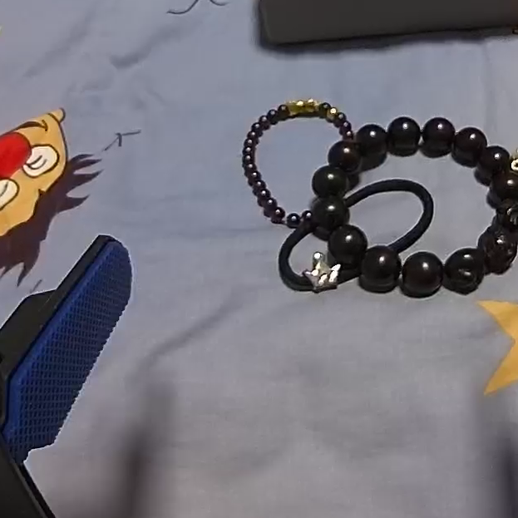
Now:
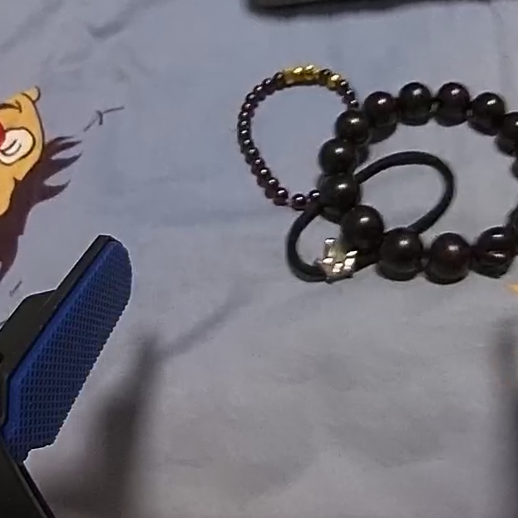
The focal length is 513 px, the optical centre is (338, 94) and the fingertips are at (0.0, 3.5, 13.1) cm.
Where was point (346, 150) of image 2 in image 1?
[338, 177]
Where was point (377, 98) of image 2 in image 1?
[369, 130]
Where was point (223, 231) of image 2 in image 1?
[226, 246]
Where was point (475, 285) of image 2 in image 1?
[444, 300]
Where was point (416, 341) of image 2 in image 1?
[390, 348]
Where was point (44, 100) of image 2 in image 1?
[68, 120]
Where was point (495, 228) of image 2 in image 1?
[466, 249]
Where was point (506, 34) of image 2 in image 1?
[494, 73]
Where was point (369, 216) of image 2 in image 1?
[354, 235]
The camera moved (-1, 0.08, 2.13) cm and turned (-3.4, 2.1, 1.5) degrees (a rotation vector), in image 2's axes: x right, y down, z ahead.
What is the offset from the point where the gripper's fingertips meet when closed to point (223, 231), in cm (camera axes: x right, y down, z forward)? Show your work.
In image 1: (226, 246)
Lens distortion: too large to triangulate
Depth by eye ~ 16.8 cm
Right of the camera ~ -3.9 cm
Down from the camera ~ 4.7 cm
From the fingertips = (right, down, depth) - fingertips = (-3.9, 4.7, 16.8) - (0.0, 3.5, 13.1) = (-3.9, 1.2, 3.7) cm
Between the fingers? no
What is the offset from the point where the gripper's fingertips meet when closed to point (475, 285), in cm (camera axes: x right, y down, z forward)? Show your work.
In image 1: (444, 300)
Lens distortion: large, but it mostly cancels out here
With the camera's turn undone = (444, 300) rotated by (3.4, -2.1, -1.5) degrees = (427, 262)
Disparity in x = 427 - 475 = -48 px
Pixels from centre = 427 - 338 = 89 px
Depth = (focal length * move right - pixels from centre * move ahead) / disparity = (513 * (-1) - 89 * 2.13) / (-48) = (-513 - 189.57) / (-48) = -702.57 / (-48) = 14.6 cm
Right of the camera ~ 4.2 cm
Down from the camera ~ 5.9 cm
From the fingertips = (right, down, depth) - fingertips = (4.2, 5.9, 14.6) - (0.0, 3.5, 13.1) = (4.2, 2.4, 1.5) cm
Between the fingers? no
